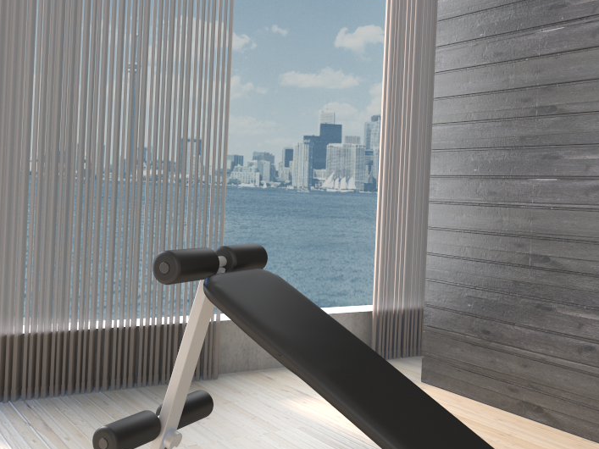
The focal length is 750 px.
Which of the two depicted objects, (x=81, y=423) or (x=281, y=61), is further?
(x=281, y=61)

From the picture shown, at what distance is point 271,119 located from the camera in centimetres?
3266

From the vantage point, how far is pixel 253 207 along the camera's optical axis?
108 feet

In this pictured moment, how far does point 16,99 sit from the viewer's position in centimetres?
310

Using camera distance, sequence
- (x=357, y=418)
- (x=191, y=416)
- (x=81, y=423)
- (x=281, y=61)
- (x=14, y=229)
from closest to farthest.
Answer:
(x=357, y=418) < (x=191, y=416) < (x=81, y=423) < (x=14, y=229) < (x=281, y=61)

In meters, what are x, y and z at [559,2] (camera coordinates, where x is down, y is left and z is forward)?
(-0.91, -1.06, 3.01)

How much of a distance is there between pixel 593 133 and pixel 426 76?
58.6 inches

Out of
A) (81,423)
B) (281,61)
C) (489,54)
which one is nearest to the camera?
(81,423)

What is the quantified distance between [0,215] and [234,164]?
97.7ft

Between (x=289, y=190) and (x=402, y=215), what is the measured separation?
2866 centimetres

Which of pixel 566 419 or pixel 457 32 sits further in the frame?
pixel 457 32

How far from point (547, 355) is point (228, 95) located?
184 cm

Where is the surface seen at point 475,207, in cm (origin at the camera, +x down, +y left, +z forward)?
(-8, -80, 340)

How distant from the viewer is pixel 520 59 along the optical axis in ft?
10.5

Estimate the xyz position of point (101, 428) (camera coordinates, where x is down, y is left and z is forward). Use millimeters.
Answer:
(506, 492, 1909)

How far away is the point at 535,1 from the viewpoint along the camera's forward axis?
311 cm

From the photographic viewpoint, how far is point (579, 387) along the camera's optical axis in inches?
115

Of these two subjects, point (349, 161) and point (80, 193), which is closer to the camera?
point (80, 193)

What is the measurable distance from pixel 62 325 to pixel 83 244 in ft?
1.16

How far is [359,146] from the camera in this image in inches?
1293

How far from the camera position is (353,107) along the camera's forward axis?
3276cm

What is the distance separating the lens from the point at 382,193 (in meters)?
4.15

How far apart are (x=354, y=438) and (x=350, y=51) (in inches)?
1223
